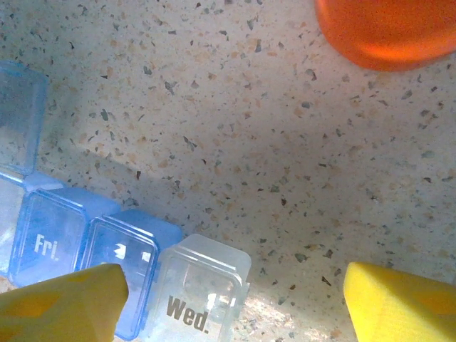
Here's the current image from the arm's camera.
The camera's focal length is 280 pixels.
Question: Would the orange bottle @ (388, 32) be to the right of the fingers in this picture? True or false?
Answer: True

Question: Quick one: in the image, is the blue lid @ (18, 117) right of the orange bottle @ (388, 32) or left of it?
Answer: left

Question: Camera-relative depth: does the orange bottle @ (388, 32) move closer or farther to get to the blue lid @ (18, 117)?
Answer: farther

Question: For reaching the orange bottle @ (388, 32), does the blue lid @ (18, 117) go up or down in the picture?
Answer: up

